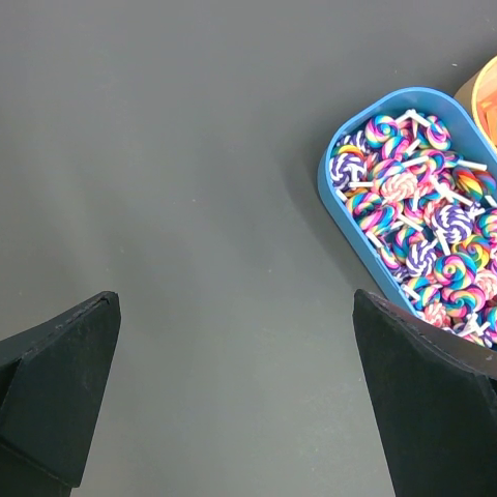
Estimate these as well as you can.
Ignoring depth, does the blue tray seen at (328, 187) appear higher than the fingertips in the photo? yes
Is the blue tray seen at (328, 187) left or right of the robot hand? right
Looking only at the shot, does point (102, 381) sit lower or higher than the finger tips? lower
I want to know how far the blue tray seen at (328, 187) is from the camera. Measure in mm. 255
